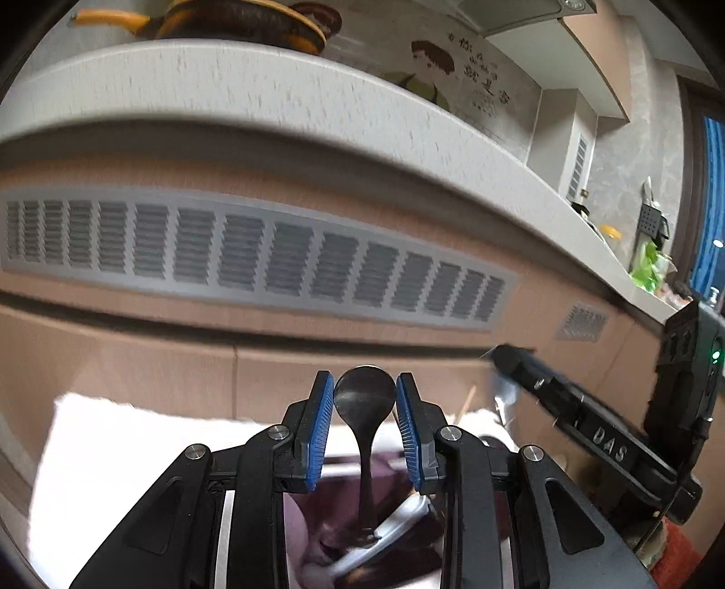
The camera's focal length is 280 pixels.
**camera to the dark spoon at pixel (365, 401) distance pls
Measure in centimetres.**
The camera depth at the dark spoon at pixel (365, 401) is 12.5 centimeters.

**Out of the spot at pixel (503, 281) and the spot at pixel (247, 434), which one is the farther away?**
Ranking the spot at pixel (503, 281) and the spot at pixel (247, 434) by depth, the farther comes out as the spot at pixel (503, 281).

**I'd like to know how much farther the spot at pixel (191, 428) is than the spot at pixel (156, 124) from where the camera is. Measure in centimetres.**
The camera's distance to the spot at pixel (191, 428) is greater than its distance to the spot at pixel (156, 124) by 10.8 centimeters.

**What's the range from the camera to the spot at pixel (219, 418)? Measure in centimetres.**
The spot at pixel (219, 418) appears at a camera distance of 25.5 centimeters.

**Is the spot at pixel (484, 414) at less than 20 centimeters from the camera? True or false?**
false

**quick q: the spot at pixel (388, 432) under 60 centimeters from the cam? True or false?**
true

